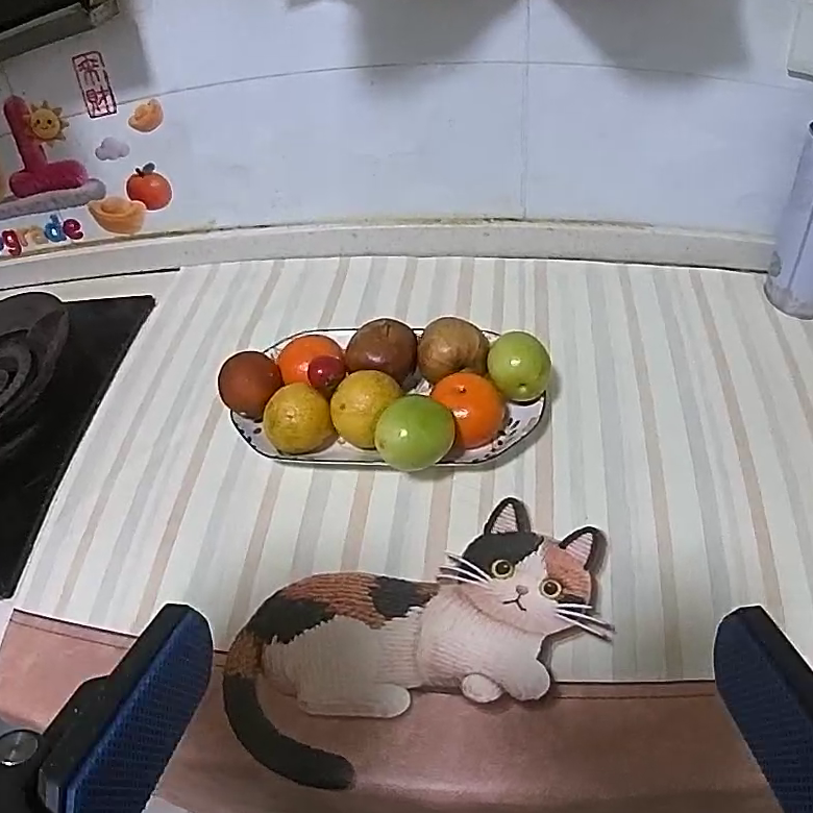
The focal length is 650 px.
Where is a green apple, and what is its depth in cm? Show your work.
Position in the image: (519, 365)
Edges: (519, 331), (519, 401)
Size in the image = 401 - 331 = 70 px
Real size: about 5.8 cm
Distance from the camera = focal length * real size / size in the image = 650 * 5.8 / 70 = 53.9 cm
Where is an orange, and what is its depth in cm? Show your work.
Position in the image: (473, 397)
Edges: (454, 374), (491, 440)
Size in the image = sqrt((491 - 454)^2 + (440 - 374)^2) = 76 px
Real size: about 6.1 cm
Distance from the camera = focal length * real size / size in the image = 650 * 6.1 / 76 = 52.2 cm
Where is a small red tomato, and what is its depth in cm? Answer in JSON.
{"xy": [149, 186], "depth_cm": 66.6}
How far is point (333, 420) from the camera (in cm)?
51.7
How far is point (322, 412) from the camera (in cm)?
51.2
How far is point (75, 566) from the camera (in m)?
0.48
